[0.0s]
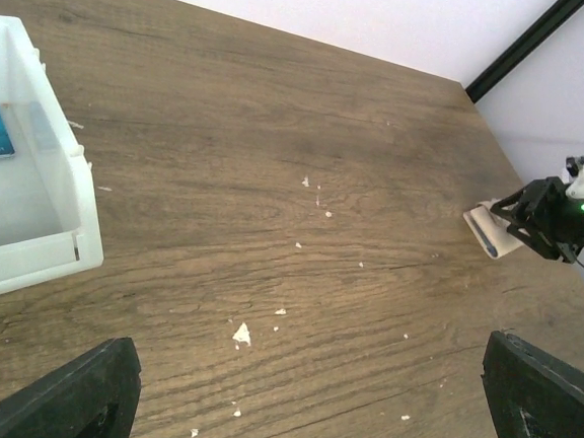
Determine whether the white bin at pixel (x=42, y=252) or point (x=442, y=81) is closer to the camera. white bin at pixel (x=42, y=252)
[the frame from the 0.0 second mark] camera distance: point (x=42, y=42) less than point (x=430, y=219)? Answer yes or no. Yes
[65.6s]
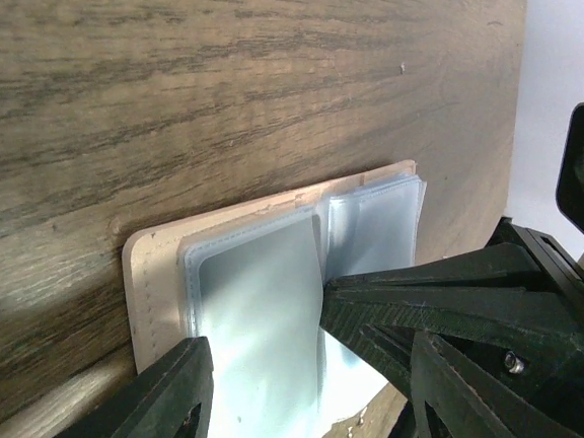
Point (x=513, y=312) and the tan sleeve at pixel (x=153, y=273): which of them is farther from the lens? point (x=513, y=312)
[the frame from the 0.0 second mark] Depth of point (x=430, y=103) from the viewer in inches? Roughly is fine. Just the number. 28
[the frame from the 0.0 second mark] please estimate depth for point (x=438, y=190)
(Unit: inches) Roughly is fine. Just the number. 23
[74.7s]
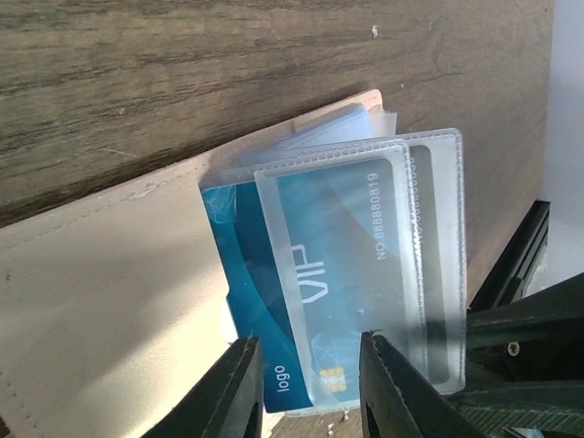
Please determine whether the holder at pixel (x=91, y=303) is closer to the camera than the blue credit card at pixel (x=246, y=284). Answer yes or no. Yes
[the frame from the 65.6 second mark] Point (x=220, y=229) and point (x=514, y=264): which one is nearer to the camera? point (x=220, y=229)
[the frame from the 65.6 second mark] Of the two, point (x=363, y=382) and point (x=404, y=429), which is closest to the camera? point (x=363, y=382)
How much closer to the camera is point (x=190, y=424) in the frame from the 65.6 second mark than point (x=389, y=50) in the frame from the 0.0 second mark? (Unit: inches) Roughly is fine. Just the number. 24
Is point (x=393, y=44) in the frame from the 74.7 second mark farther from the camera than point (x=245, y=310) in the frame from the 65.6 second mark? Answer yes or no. Yes
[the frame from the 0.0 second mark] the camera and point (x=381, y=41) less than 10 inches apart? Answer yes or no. No
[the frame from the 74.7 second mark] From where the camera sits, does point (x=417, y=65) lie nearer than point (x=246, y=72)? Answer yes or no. No
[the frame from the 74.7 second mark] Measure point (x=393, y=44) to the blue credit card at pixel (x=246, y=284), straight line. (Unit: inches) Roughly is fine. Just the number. 6
